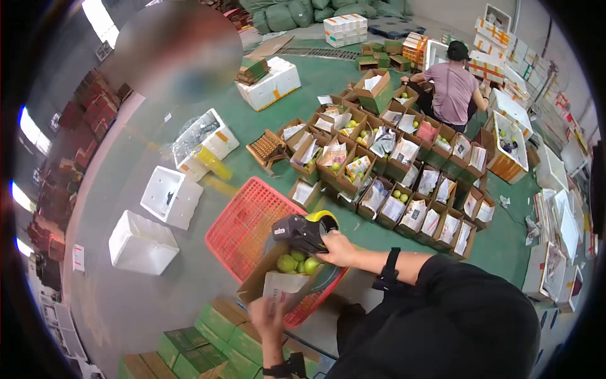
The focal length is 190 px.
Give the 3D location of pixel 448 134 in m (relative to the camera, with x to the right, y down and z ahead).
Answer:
(0.937, -0.379, 1.023)

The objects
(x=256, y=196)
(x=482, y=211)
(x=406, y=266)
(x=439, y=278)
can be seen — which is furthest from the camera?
(x=482, y=211)

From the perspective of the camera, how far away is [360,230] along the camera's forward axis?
1.386 m

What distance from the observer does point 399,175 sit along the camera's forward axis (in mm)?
1140

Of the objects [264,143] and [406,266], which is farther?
[264,143]

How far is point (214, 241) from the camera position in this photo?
779 mm

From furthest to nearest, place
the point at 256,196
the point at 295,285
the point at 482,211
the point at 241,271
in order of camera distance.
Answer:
the point at 482,211, the point at 256,196, the point at 241,271, the point at 295,285

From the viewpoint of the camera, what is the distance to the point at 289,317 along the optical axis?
0.604m

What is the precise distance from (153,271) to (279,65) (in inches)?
102.67

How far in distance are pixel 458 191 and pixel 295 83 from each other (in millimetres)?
2005

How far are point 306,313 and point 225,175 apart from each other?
4.519ft

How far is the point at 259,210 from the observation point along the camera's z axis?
0.800 m

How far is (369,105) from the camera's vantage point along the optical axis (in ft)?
3.916

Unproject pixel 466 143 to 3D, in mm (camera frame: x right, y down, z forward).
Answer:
(1100, -333, 1008)

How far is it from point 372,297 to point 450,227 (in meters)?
0.685

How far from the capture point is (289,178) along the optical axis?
5.384 feet

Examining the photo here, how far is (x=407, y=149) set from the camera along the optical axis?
1.057 m

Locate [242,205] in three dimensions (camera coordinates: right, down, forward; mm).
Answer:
(-302, 65, 831)

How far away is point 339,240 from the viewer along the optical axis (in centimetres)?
43.3

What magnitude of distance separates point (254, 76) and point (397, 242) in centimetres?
193.5

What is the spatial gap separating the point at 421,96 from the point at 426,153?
2.343 ft

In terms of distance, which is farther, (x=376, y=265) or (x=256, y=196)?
(x=256, y=196)

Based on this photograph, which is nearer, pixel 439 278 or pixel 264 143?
pixel 439 278
